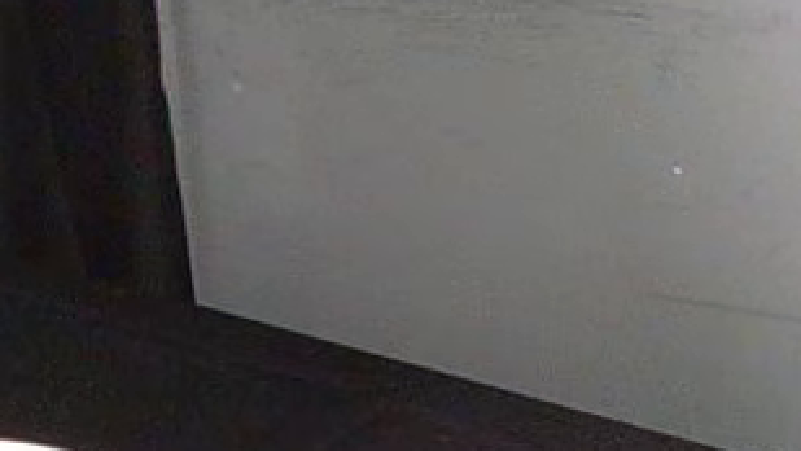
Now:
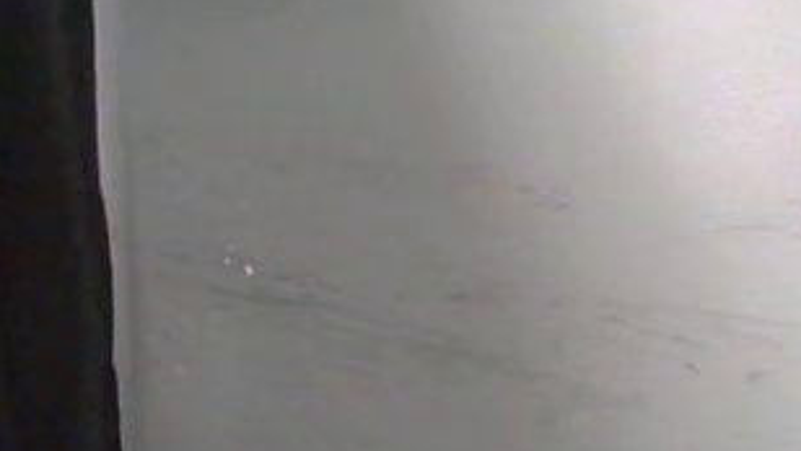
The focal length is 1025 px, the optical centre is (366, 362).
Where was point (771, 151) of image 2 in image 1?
out of view
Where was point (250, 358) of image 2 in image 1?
[313, 57]
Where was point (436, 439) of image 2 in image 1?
[531, 112]
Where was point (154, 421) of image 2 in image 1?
[213, 152]
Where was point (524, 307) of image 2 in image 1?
out of view
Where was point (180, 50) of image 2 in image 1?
out of view
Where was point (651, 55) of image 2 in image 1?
out of view
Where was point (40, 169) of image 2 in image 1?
out of view
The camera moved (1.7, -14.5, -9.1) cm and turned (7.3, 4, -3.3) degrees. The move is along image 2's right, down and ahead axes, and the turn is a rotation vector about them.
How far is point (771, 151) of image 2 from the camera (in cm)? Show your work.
Same point in image 1: out of view, so can't triangulate
Estimated depth ~ 66.7 cm
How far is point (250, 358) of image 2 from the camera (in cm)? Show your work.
Same point in image 1: (313, 57)
Lens distortion: small
Corrected for the turn = (313, 57) rotated by (-7.3, -4, 3.3) degrees = (257, 189)
Shift in y = 189 - 358 = -169 px
Pixels from centre = 189 - 362 = -173 px
Depth = (focal length * move down - pixels from centre * move ahead) / shift = (1025 * (-14.5) - (-173) * (-9.1)) / (-169) = (-14862.5 - 1574.3) / (-169) = -16436.8 / (-169) = 97.3 cm
